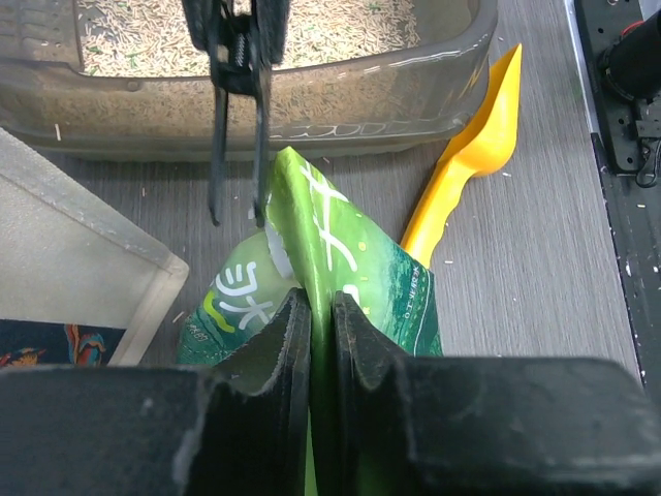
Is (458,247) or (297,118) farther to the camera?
(458,247)

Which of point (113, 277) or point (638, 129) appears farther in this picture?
point (638, 129)

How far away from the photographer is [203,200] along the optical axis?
0.311 meters

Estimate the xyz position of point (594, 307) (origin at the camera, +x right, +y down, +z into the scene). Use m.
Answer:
(0.228, 0.050, 0.348)

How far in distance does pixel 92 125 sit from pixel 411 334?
214 mm

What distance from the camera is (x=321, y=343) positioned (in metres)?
0.117

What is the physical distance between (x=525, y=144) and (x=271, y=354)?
1.196 ft

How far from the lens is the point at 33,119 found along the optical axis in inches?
8.97

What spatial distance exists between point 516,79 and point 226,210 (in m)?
0.247

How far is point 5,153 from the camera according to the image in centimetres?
11.1

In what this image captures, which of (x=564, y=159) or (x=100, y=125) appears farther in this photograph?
(x=564, y=159)

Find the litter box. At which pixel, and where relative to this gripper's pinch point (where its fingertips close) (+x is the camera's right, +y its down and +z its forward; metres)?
(342, 98), offset (0.010, -0.110, 0.095)

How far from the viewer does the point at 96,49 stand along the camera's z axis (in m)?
0.316

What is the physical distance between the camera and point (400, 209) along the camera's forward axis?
337 millimetres

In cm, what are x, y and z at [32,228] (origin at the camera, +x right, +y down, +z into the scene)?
(-10.4, -0.7, 14.0)

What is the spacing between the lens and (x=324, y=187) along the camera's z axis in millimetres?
158

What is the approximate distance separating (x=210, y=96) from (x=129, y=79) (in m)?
0.045

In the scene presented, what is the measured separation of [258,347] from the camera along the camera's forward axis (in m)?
0.090

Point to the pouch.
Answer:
(356, 271)
